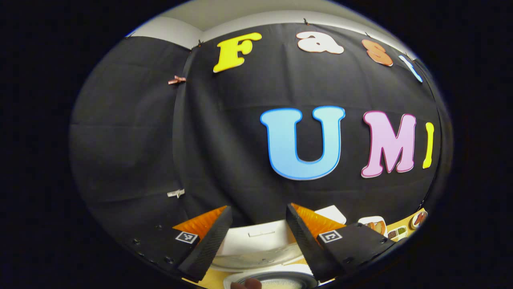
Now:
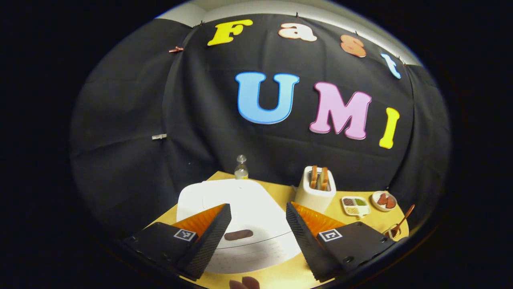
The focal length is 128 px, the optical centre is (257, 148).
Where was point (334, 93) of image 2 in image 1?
[385, 123]
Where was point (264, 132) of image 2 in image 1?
[306, 188]
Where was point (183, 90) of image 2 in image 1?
[195, 137]
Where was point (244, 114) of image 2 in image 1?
[281, 171]
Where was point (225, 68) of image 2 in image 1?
[244, 105]
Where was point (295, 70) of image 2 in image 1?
[335, 98]
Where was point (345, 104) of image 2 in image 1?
[396, 135]
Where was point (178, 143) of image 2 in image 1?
[199, 199]
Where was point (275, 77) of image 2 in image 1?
[315, 113]
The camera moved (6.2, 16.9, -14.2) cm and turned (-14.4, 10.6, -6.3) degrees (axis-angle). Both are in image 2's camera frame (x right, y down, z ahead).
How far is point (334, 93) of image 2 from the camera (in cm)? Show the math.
In image 1: (385, 123)
Lens distortion: too large to triangulate
Depth by eye ≈ 52.3 cm
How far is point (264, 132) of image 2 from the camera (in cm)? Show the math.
In image 1: (306, 188)
Lens distortion: too large to triangulate
Depth by eye ≈ 64.2 cm
